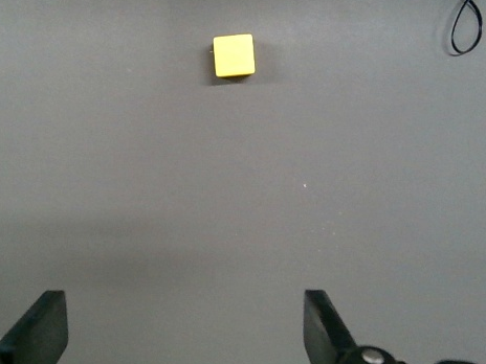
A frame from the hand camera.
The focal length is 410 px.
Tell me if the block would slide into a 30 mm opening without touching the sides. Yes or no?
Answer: no
